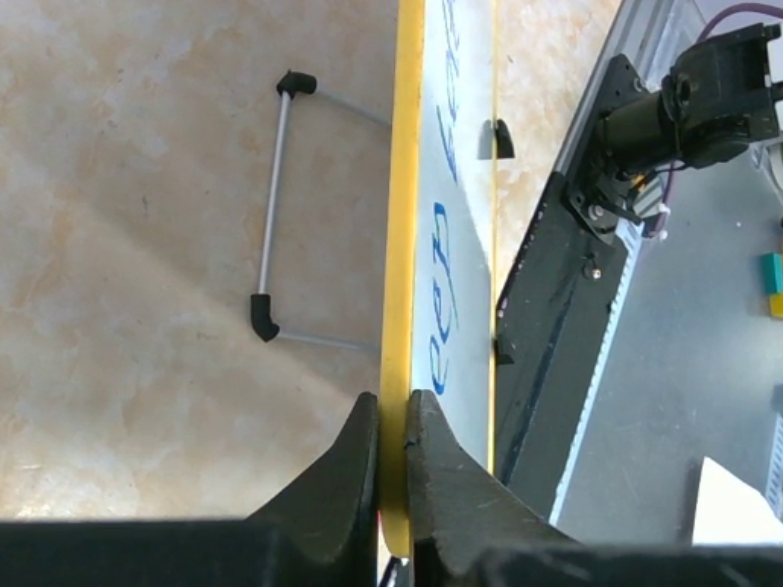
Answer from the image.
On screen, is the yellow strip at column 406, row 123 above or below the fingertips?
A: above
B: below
A

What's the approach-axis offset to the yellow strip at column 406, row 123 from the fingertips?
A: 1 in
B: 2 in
B

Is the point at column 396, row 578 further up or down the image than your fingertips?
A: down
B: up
A

